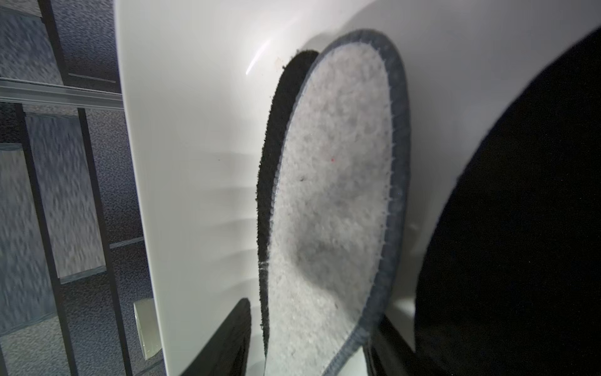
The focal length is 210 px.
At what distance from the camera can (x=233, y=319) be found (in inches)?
3.10

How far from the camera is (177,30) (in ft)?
0.343

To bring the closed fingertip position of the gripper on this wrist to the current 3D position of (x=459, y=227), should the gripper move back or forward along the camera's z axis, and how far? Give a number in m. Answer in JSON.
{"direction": "back", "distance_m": 0.027}

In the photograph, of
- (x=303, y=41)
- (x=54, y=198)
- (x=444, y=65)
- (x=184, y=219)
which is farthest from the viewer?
(x=54, y=198)

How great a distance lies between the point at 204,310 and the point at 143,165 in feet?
0.318

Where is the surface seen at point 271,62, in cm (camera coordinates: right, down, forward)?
(-1.8, -6.7, 11.9)

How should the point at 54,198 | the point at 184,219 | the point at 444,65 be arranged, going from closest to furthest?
the point at 444,65 < the point at 184,219 < the point at 54,198

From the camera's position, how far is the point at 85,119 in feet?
1.692

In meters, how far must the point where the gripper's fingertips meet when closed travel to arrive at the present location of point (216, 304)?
0.086

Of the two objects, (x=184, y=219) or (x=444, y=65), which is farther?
(x=184, y=219)

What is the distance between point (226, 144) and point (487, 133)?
13.4cm

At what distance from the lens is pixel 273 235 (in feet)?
0.394

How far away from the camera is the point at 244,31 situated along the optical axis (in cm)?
11.3

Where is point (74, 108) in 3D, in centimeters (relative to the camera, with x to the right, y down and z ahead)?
(-54.7, -18.1, 50.2)

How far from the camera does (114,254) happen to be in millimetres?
555

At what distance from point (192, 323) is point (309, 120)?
0.474ft

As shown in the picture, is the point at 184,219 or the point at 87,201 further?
the point at 87,201

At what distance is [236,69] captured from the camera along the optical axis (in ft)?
0.425

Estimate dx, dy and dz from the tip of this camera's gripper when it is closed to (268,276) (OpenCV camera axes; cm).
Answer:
(-2.2, -0.1, 3.2)

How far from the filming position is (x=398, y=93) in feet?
0.204

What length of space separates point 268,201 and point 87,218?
2.109ft

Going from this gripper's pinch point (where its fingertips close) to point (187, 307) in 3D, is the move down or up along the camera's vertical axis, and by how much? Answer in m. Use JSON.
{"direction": "down", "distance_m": 0.022}

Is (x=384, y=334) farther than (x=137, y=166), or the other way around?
(x=137, y=166)

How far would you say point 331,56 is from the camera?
0.080 m

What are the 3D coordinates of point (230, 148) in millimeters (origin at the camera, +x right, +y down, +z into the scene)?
(-50, -27, 144)

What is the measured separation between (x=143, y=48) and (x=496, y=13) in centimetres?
14.2
